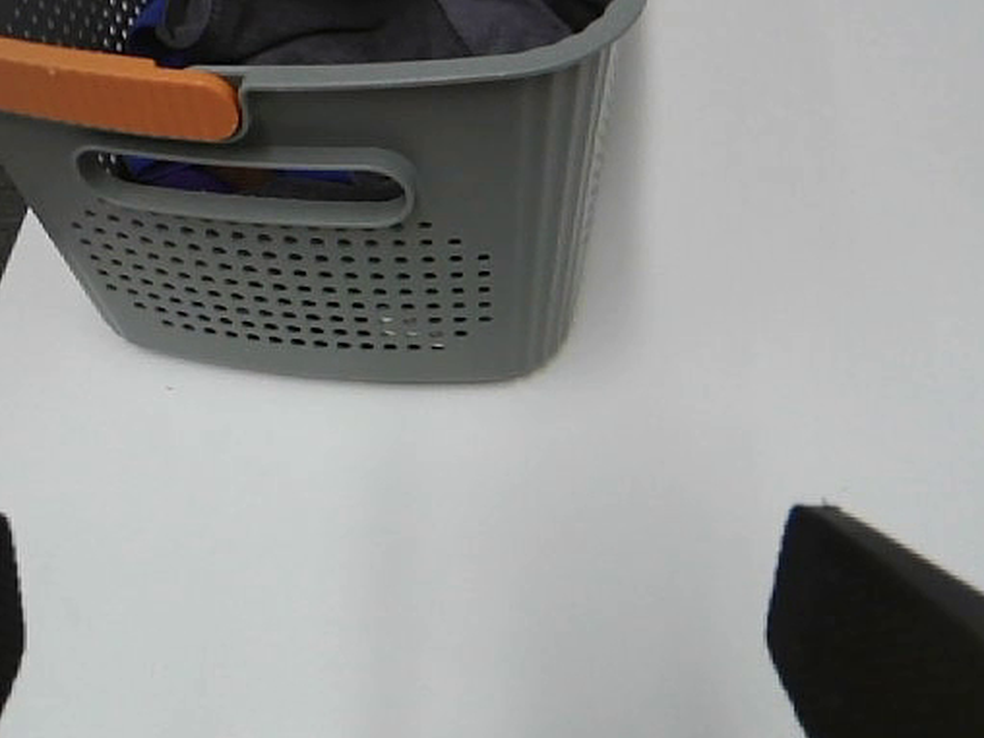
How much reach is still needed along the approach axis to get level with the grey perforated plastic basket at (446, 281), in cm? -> 25.1
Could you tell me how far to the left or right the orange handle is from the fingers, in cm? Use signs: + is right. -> -10.3
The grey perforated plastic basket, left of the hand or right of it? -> right
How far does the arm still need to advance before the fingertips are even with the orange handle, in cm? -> 20.7
